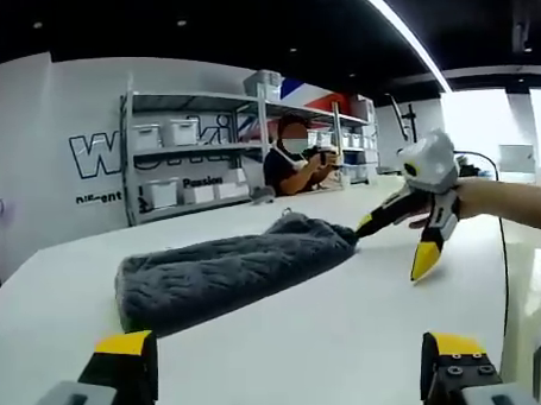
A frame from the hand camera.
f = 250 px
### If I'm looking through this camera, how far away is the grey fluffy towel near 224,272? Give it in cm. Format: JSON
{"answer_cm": 27.3}

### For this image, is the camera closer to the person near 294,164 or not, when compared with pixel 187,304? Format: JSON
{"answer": false}

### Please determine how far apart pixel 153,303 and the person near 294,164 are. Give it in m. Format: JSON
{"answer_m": 1.575}

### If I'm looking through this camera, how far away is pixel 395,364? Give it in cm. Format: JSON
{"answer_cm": 13.3}

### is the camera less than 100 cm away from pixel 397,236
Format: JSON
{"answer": true}

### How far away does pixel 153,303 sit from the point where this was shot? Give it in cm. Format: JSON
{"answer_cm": 21.4}

